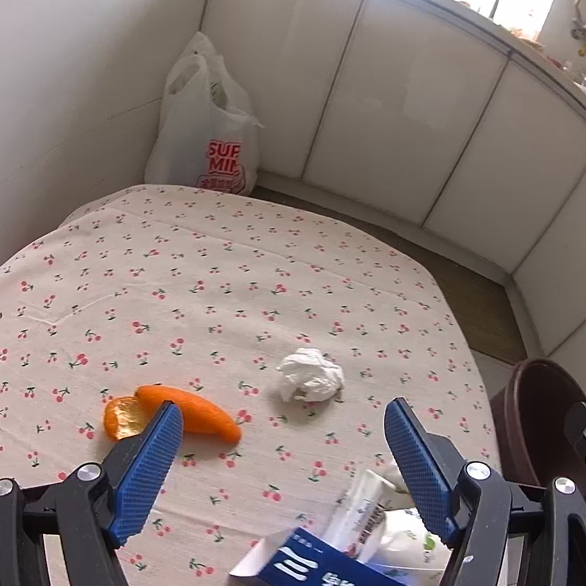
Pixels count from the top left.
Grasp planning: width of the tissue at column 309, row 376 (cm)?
roughly 5.4 centimetres
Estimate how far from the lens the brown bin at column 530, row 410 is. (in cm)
roughly 41.8 centimetres
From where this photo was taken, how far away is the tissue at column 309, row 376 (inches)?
roughly 10.6 inches
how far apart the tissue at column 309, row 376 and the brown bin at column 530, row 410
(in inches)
roughly 16.7 inches
